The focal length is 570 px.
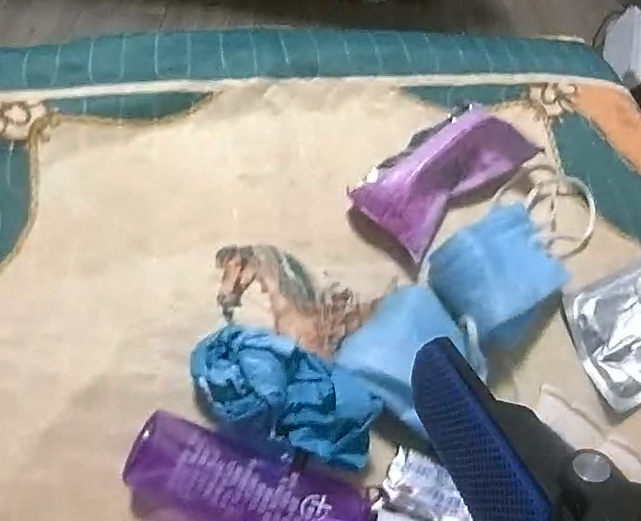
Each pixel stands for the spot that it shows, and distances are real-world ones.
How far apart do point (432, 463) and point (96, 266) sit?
0.556ft

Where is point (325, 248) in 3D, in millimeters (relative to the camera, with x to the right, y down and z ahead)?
(2, -6, 270)

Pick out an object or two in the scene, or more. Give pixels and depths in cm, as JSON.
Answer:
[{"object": "rug", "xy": [21, 248], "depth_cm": 23.8}]

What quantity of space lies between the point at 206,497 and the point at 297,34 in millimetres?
264

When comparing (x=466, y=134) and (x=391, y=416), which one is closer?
(x=391, y=416)

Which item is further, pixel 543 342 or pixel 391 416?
pixel 543 342

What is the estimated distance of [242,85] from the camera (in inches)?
11.90

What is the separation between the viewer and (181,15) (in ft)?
2.243

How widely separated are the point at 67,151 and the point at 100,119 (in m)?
0.026

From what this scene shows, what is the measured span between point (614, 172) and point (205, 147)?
25.1 cm

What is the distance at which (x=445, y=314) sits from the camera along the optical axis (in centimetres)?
23.4

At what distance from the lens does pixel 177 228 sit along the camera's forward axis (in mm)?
261

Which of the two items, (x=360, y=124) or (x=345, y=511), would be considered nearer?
(x=345, y=511)

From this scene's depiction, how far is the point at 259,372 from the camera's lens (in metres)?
0.205

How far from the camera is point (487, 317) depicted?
231 mm

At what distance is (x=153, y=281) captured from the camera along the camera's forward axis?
246 millimetres

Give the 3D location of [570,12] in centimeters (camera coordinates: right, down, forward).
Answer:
(46.4, -40.8, 86.8)

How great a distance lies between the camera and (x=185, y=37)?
312 mm
